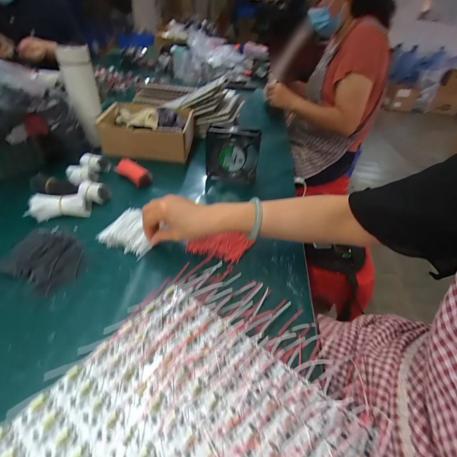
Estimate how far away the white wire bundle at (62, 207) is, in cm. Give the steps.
Edge pixels: (28, 207), (91, 209)
Real span ≈ 11.8 cm
Apparent span = √((91 − 28)² + (209 − 207)²) = 63 px
Focal length ≈ 260 px
Distance from the camera = focal length × real span / apparent span = 260 × 11.8 / 63 = 48.7 cm
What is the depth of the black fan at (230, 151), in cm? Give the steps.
Edge pixels: (233, 125), (233, 183)
Real span ≈ 13.3 cm
Apparent span = 183 − 125 = 58 px
Distance from the camera = focal length × real span / apparent span = 260 × 13.3 / 58 = 59.6 cm
